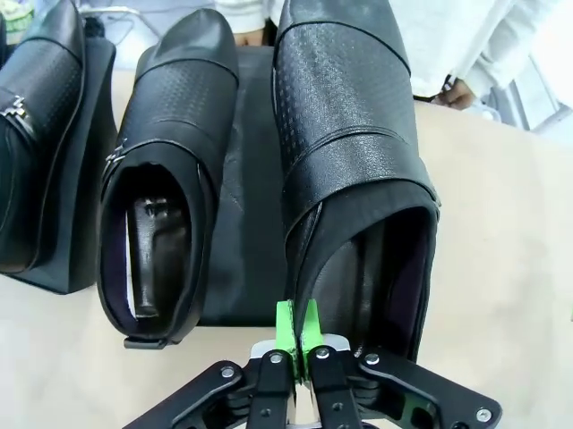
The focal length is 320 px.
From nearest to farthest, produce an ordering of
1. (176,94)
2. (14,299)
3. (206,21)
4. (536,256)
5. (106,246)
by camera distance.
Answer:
(106,246), (176,94), (206,21), (14,299), (536,256)

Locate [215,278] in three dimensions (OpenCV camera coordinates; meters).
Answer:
(-0.057, 0.050, 0.255)

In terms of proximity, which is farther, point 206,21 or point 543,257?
point 543,257

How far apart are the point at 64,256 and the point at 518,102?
2057 mm

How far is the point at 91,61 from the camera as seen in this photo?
0.238 m

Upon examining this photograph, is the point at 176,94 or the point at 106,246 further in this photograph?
the point at 176,94

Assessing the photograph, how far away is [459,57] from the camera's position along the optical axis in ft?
1.251

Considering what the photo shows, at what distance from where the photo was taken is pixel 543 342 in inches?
14.67

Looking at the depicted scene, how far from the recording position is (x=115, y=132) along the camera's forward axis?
314mm

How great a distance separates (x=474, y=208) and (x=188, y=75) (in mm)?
387

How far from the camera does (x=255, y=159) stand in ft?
0.870

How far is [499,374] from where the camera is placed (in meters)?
0.349

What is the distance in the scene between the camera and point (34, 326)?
0.271 m

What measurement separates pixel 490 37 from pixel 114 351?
68.4cm

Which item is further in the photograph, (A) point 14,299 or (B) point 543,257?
(B) point 543,257

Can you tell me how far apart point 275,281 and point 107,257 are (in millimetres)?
134

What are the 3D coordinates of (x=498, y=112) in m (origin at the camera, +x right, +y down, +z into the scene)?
(1.171, -0.579, 1.448)

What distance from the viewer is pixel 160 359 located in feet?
0.960

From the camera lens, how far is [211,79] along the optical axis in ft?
0.722

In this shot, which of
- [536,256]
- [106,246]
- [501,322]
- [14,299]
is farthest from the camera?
[536,256]

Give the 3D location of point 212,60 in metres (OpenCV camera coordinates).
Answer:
(-0.057, -0.122, 0.228)

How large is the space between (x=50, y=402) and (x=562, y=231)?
2.651 feet

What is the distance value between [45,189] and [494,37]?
63.3cm
